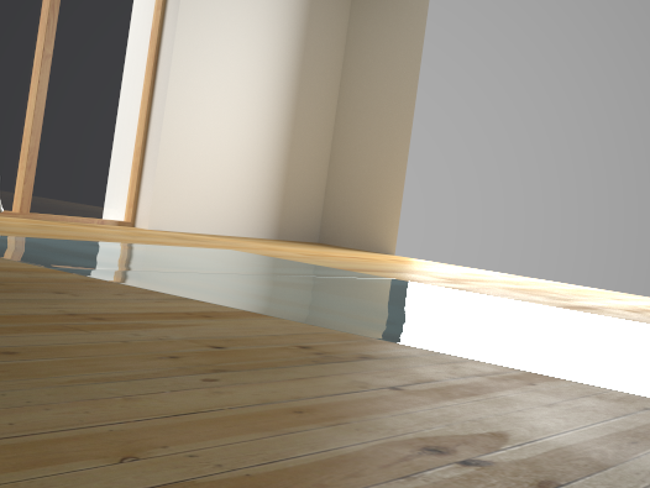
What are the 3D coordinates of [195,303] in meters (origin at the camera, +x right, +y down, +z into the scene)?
(-0.39, 0.18, 3.28)

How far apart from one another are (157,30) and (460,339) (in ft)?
15.4

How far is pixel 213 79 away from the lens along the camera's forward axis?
7.73 meters

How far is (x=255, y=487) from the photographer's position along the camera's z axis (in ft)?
4.43

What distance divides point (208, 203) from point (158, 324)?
17.1 ft

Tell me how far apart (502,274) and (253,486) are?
22.2 feet

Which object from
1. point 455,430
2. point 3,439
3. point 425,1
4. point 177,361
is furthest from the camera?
point 425,1

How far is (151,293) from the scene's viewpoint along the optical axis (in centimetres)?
338

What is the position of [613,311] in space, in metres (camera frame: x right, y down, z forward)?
(1.45, 0.34, 5.56)

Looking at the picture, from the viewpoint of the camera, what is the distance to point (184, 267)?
4571 millimetres

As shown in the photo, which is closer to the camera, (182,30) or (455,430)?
(455,430)

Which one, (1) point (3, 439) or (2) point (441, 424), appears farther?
(2) point (441, 424)

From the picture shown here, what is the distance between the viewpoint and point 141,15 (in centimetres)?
725

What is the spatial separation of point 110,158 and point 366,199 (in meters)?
2.46

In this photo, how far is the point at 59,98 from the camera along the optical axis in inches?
266

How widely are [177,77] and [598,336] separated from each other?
419cm

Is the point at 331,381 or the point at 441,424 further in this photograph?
the point at 331,381

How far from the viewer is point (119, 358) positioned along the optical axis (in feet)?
6.96

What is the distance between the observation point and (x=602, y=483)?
64.5 inches

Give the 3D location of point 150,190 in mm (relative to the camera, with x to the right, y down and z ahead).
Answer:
(-1183, -360, 7393)

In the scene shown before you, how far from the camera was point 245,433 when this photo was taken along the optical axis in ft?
5.37

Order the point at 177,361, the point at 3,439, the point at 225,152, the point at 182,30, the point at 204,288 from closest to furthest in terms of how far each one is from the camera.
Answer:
the point at 3,439
the point at 177,361
the point at 204,288
the point at 182,30
the point at 225,152

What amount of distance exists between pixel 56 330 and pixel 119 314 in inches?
16.4
